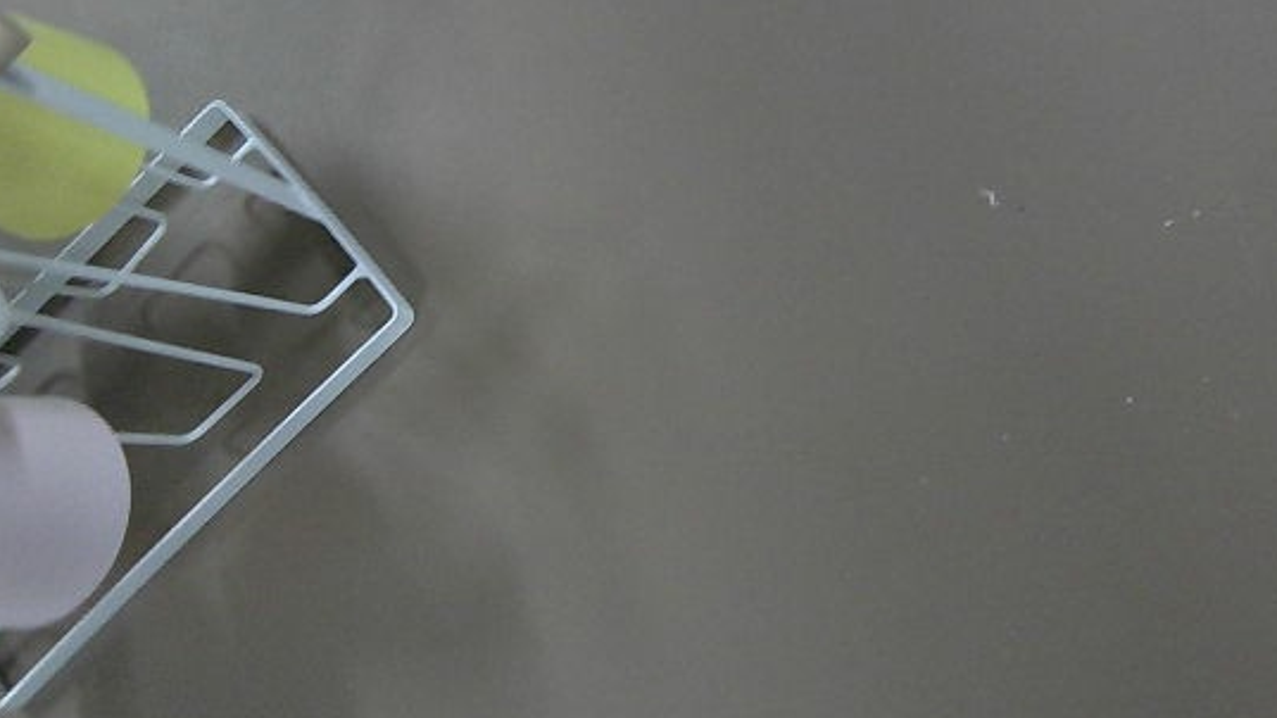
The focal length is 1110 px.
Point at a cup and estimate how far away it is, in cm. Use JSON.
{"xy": [32, 467], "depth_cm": 32.5}
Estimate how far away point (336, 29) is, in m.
0.473
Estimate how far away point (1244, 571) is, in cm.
35.3
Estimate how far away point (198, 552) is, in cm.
43.3
